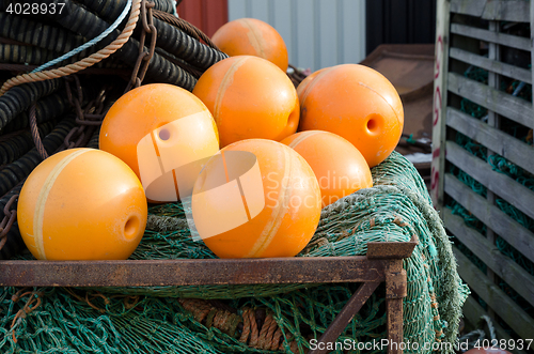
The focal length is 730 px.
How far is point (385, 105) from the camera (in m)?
1.337
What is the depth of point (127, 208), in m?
1.094
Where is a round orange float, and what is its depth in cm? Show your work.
Pixel: (82, 208)
Opposite edges: (17, 210), (146, 205)
Size in pixels = √((146 - 17)² + (210 - 205)²) = 129 px
Physical size ≈ 19.1 cm
Distance from the camera = focal length × physical size / size in pixels = 730 × 19.1 / 129 = 108.1 cm
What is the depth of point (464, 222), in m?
2.193
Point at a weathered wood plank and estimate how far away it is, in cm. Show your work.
Pixel: (491, 65)
Opposite edges: (449, 50), (531, 78)
Size in pixels = √((531 - 449)² + (78 - 50)²) = 87 px
Physical size ≈ 23.1 cm
Distance from the camera = focal length × physical size / size in pixels = 730 × 23.1 / 87 = 193.8 cm
